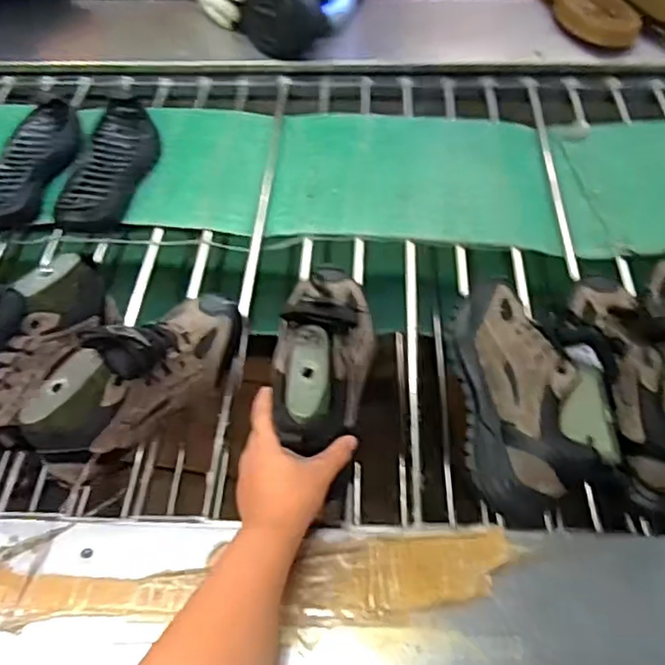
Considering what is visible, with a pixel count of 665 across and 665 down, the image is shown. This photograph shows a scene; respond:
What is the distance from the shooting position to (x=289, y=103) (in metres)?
1.168

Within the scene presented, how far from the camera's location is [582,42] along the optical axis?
1221mm

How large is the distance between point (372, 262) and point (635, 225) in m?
0.546

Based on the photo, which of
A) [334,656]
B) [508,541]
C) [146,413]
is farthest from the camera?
[146,413]

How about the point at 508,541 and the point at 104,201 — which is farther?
the point at 104,201

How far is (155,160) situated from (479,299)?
586 mm

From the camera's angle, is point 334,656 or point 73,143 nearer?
point 334,656

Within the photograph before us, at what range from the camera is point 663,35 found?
47.06 inches

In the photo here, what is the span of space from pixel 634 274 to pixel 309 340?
1.697ft

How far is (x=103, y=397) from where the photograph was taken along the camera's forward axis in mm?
654

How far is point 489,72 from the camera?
1.224 m

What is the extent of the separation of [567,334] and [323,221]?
41.1 centimetres

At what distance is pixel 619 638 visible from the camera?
1.845 feet

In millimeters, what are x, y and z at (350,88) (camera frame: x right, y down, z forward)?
(31, -433, 1174)

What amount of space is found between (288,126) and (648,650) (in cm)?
90.2

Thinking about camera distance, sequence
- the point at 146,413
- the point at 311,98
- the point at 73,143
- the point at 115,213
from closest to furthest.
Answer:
1. the point at 146,413
2. the point at 115,213
3. the point at 73,143
4. the point at 311,98

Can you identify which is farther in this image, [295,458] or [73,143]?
[73,143]

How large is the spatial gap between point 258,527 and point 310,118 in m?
0.794

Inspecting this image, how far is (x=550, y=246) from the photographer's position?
35.98 inches

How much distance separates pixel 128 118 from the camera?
1100mm

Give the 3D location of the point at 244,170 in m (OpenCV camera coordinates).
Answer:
(-0.139, -0.256, 1.046)

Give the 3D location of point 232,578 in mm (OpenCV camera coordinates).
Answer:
(-71, 176, 472)

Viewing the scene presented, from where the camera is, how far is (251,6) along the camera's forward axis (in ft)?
4.001
